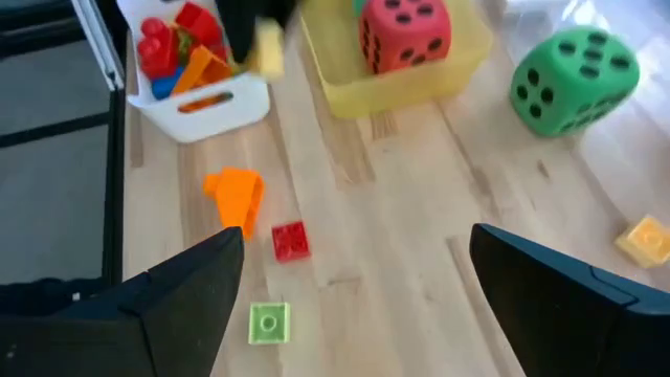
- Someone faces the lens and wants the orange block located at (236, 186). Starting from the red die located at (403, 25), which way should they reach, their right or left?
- Right.
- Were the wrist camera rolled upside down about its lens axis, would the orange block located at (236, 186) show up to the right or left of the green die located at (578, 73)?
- Right.
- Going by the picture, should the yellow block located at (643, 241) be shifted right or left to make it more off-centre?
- Right.
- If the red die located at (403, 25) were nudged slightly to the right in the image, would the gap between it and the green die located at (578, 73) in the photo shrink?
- Yes.
